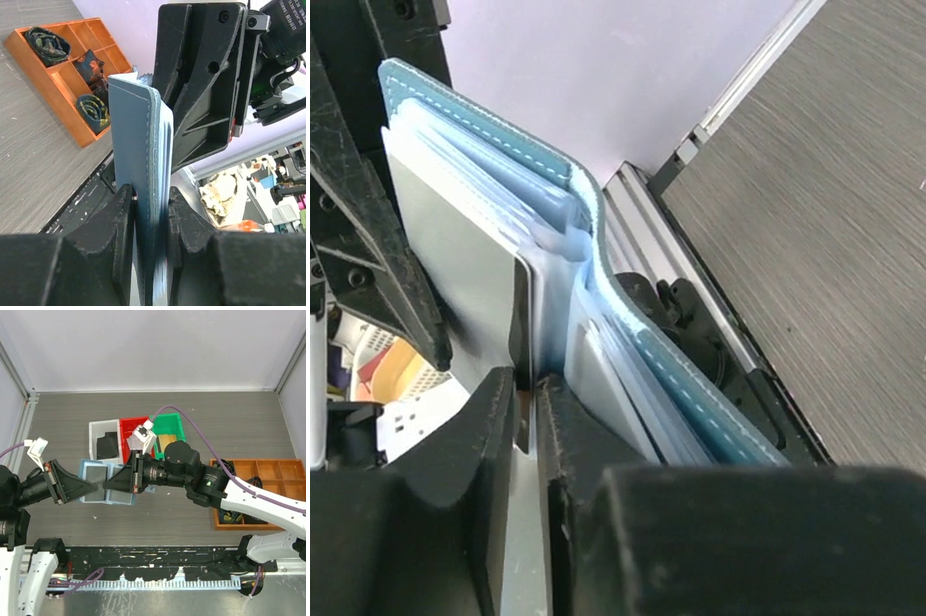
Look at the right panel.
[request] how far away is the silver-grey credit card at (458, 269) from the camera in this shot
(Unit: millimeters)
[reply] Approximately 143 millimeters.
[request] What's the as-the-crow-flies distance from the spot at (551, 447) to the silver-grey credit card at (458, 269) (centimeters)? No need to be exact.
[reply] Straight line: 7 centimeters.
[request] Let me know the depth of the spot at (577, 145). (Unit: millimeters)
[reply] Roughly 679 millimeters.
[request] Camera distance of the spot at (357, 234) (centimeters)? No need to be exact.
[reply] I'd say 18 centimeters.
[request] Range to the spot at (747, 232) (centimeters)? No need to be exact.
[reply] Around 54 centimeters.
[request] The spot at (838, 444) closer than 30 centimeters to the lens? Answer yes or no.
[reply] no
